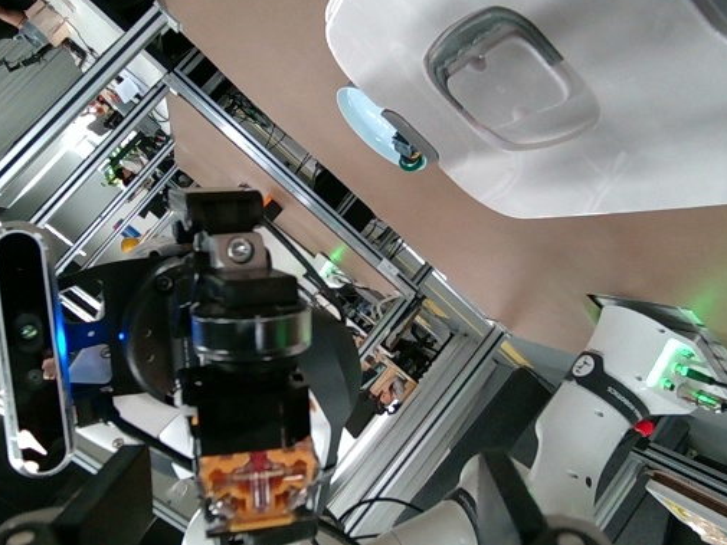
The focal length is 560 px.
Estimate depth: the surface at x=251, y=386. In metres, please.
about 0.162m
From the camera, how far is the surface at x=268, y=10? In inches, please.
about 34.2in
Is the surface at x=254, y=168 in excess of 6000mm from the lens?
no
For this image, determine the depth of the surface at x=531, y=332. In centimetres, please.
about 139.6cm
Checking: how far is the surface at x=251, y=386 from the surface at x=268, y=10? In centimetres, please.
about 84.5cm
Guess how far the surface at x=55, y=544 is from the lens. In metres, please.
about 0.106m
